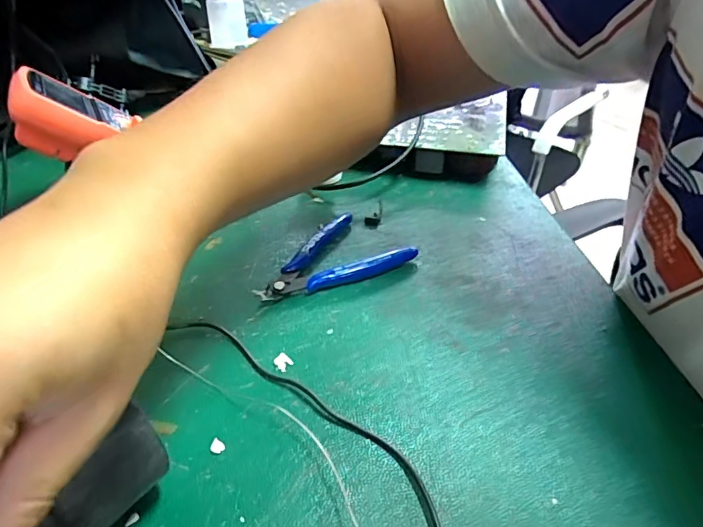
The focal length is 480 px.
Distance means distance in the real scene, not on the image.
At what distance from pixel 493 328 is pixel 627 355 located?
80mm

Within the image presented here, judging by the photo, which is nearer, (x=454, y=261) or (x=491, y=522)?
(x=491, y=522)

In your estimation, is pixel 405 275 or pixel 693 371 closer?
pixel 693 371

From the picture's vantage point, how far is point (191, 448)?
0.810ft

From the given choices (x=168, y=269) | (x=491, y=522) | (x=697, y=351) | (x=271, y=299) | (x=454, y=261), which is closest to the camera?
(x=168, y=269)

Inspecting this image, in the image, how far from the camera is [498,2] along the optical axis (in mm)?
254

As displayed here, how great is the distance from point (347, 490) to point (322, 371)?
0.074 meters

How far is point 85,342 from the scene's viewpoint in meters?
0.125

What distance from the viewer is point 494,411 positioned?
0.271m

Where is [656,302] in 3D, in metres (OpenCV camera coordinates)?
(0.173, 0.022, 0.284)

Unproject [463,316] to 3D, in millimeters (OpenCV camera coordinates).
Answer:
(76, 36, 334)

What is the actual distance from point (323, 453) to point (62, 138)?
297 millimetres

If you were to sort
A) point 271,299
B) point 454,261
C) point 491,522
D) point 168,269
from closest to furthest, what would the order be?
point 168,269 < point 491,522 < point 271,299 < point 454,261

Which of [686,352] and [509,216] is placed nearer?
[686,352]

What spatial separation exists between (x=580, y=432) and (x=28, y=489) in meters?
0.249

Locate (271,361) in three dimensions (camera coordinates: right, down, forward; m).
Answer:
(-0.049, 0.060, 0.295)

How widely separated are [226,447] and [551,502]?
16.0cm

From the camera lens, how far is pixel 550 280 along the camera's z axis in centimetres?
36.2

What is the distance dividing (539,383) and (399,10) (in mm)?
235

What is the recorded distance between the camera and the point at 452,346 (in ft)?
1.019

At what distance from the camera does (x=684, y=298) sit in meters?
0.263

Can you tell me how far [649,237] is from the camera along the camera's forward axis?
0.278m

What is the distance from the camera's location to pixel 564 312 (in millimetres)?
335
